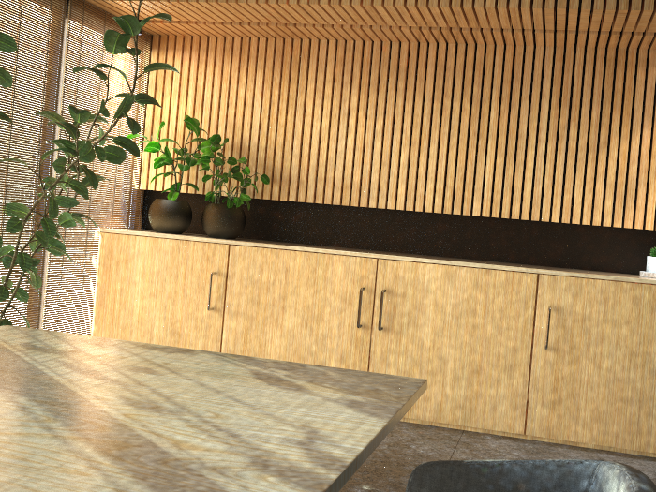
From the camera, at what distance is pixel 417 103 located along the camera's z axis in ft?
22.9

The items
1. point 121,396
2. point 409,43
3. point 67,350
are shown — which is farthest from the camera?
point 409,43

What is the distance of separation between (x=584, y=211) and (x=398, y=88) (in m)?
1.84

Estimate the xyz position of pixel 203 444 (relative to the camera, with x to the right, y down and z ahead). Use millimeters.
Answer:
(-296, 474, 2002)

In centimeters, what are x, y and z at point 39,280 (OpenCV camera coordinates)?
(-192, 23, 560)

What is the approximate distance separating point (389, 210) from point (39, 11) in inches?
126

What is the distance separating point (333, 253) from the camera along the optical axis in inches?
257

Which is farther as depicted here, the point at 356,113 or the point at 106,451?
the point at 356,113

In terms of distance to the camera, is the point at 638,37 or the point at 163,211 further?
the point at 163,211

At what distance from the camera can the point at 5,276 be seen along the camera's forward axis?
5.59 meters

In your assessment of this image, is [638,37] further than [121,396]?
Yes

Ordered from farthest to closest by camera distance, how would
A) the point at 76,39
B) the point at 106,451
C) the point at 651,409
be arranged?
the point at 76,39 → the point at 651,409 → the point at 106,451

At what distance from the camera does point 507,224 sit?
6.98 meters

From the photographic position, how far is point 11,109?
5817mm

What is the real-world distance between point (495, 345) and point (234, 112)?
122 inches

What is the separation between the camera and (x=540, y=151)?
264 inches

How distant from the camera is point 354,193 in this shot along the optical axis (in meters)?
7.12

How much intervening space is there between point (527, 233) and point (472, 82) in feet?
4.51

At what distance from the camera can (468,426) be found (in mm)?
6313

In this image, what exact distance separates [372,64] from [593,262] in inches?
98.1

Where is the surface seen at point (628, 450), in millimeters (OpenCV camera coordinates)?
(2174, 1478, 6009)

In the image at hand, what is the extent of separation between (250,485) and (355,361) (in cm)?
482

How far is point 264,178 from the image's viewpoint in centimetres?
721
